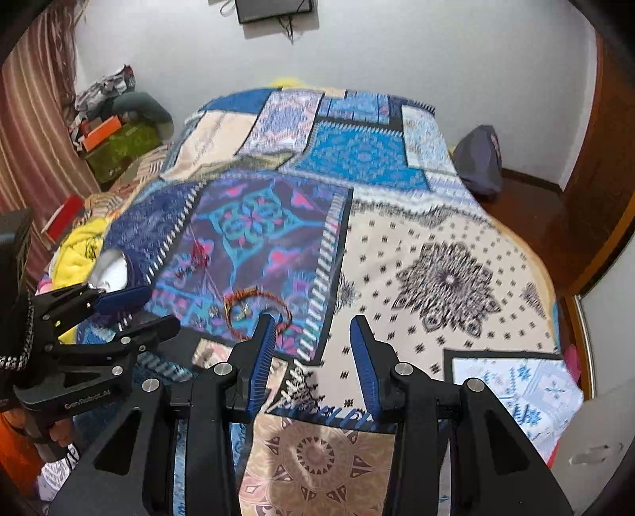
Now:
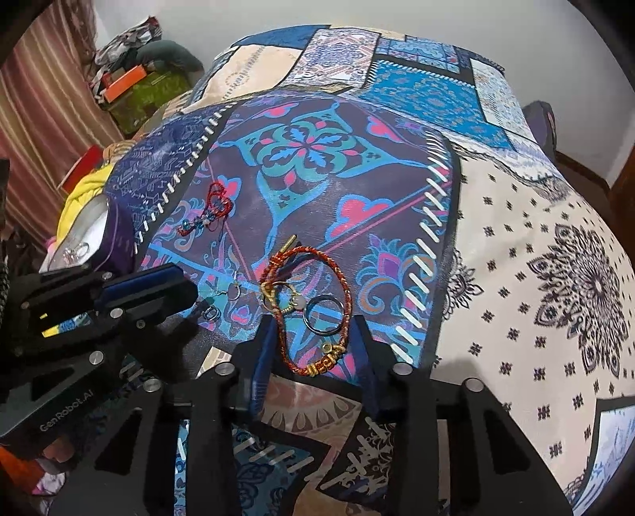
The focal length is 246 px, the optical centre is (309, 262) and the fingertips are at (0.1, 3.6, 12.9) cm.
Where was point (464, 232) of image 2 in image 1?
[348, 261]
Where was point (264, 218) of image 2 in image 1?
[228, 265]
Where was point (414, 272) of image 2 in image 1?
[315, 288]
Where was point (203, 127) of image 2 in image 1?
[184, 202]
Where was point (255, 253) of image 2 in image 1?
[224, 286]
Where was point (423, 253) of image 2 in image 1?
[320, 277]
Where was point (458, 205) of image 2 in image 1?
[344, 245]
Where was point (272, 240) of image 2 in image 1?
[233, 278]
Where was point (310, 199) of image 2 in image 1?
[254, 252]
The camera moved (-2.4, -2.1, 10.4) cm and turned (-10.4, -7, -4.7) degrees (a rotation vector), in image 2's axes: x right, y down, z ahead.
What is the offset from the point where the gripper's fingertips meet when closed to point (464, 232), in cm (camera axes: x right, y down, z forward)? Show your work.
In image 1: (348, 261)
Lens distortion: too large to triangulate
Estimated depth ≈ 12.2 cm
Right of the camera ≈ 9.0 cm
Down from the camera ≈ -1.7 cm
Offset = (right, down, depth) − fingertips = (9.0, -1.7, 12.2) − (0.1, 3.6, 12.9) = (8.9, -5.3, -0.7) cm
Is that point where the fingertips would close? no
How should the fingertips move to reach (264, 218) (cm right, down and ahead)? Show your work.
In image 1: (228, 265)
Lens distortion: small
Corrected for the turn = (228, 265) rotated by (10.4, 7, 4.7) degrees = (261, 215)
Parallax in x = 261 − 264 = -3 px, too small to triangulate
Estimated depth ≈ 14.9 cm
Right of the camera = (x − centre x) × depth / focal length = (264 − 309) × 14.9 / 246 = -2.7 cm
Down from the camera = (y − centre y) × depth / focal length = (218 − 262) × 14.9 / 246 = -2.7 cm
Offset = (right, down, depth) − fingertips = (-2.7, -2.7, 14.9) − (0.1, 3.6, 12.9) = (-2.8, -6.3, 2.0) cm
Is that point where the fingertips would close? no
